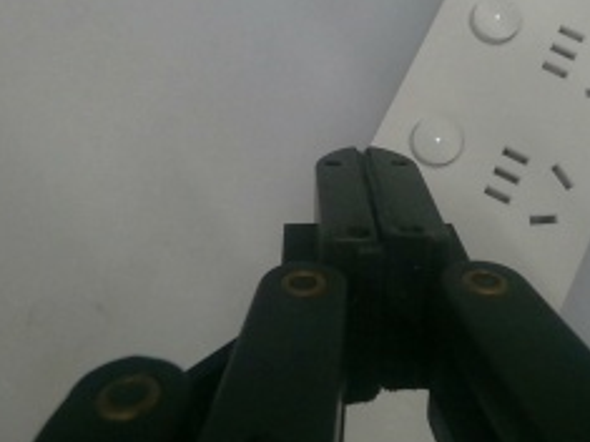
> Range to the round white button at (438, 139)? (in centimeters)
About 15.9 cm
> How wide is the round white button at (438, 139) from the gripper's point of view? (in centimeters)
About 1.5 cm
